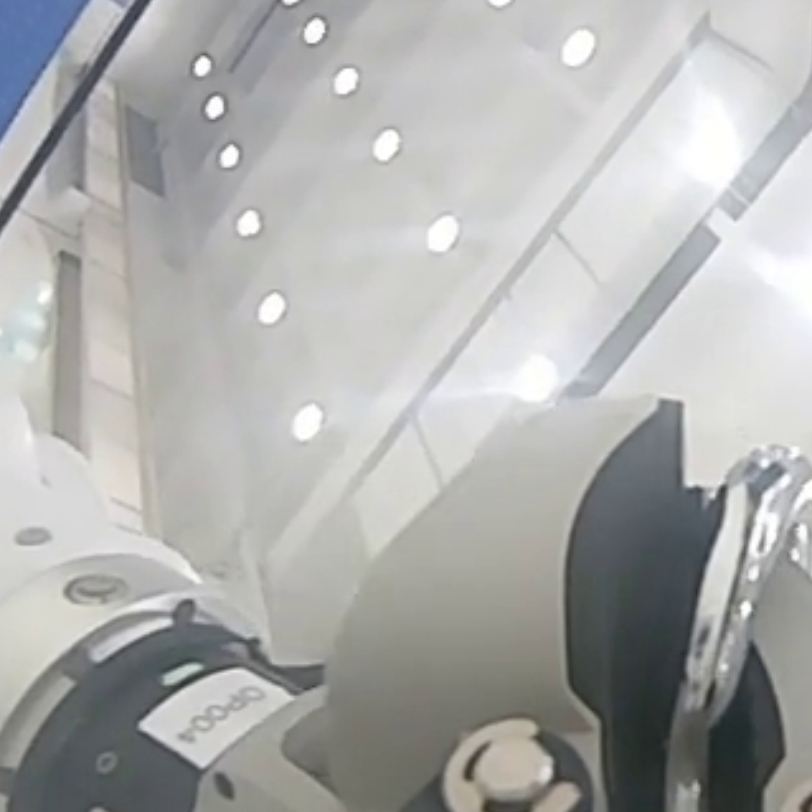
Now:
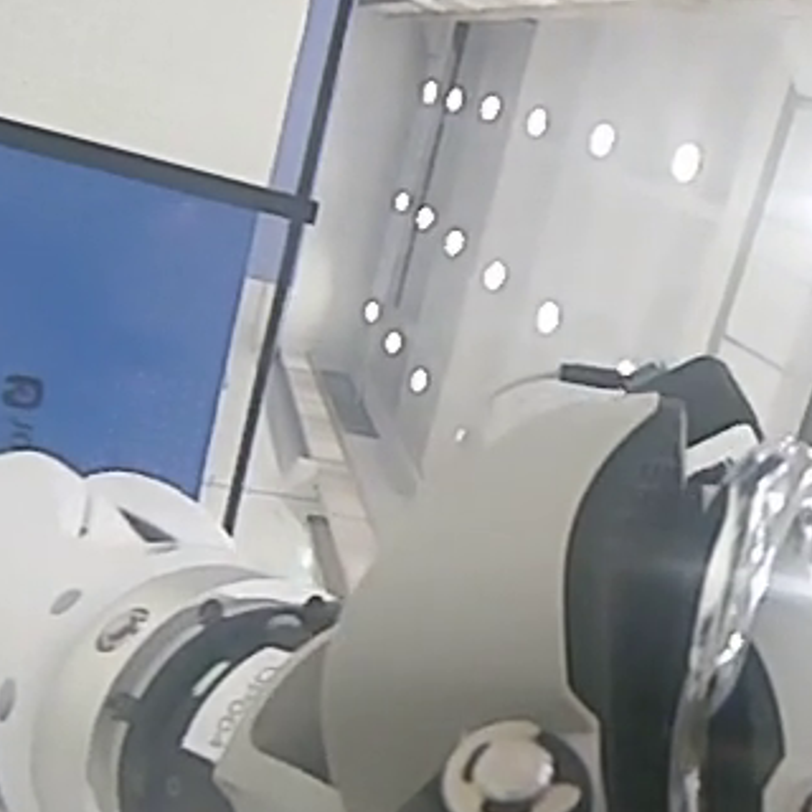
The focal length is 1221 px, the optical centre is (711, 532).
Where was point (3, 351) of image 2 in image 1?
out of view
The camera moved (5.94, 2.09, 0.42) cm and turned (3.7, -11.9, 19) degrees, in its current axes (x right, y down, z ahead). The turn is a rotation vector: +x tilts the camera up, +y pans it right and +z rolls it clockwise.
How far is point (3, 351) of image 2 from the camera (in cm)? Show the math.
Same point in image 1: out of view, so can't triangulate
Depth by eye ≈ 288.8 cm
